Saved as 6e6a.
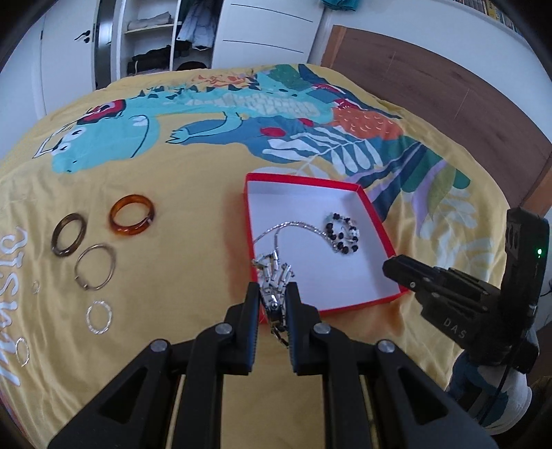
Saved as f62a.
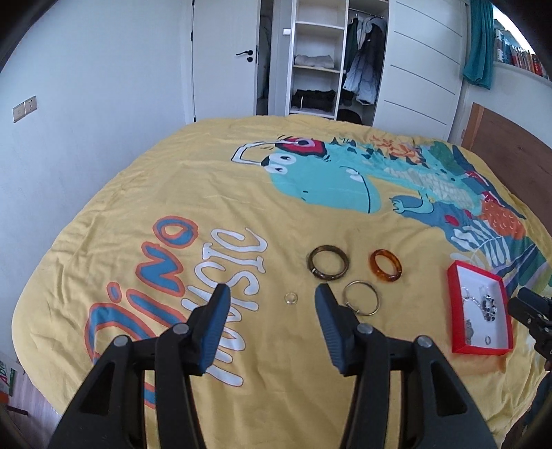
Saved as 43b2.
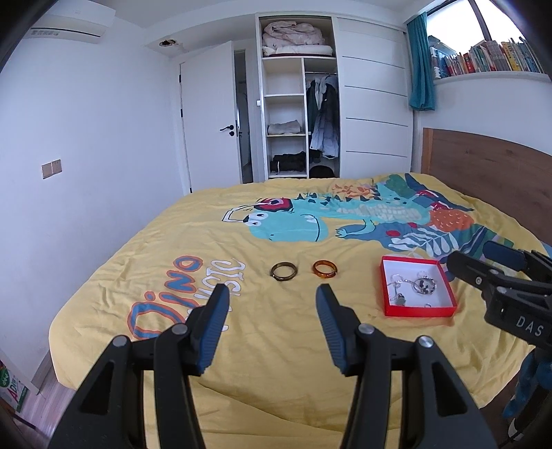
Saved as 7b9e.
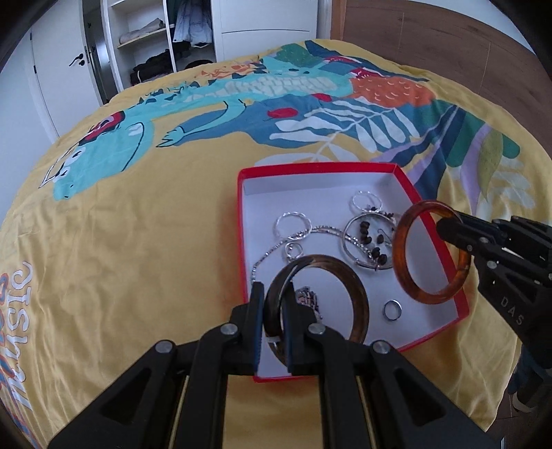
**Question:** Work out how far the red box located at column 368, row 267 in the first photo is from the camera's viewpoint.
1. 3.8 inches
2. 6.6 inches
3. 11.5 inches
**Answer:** 3

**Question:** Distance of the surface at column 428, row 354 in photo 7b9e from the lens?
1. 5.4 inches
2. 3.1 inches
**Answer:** 1

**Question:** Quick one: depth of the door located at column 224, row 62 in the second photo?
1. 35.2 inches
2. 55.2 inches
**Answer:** 2

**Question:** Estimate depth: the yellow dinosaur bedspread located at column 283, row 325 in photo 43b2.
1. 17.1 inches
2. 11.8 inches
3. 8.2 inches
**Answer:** 1

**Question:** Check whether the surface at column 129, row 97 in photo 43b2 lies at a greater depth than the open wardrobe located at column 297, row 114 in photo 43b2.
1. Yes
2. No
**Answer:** 2

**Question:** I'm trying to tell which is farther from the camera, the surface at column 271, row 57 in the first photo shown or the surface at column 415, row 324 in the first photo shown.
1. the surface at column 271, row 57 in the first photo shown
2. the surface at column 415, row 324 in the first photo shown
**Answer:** 1

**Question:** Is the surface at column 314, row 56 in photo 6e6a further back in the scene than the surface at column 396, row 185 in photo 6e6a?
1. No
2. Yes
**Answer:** 2

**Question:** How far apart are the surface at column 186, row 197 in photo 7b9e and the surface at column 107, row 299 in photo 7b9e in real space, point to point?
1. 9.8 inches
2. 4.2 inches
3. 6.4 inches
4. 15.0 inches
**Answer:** 3

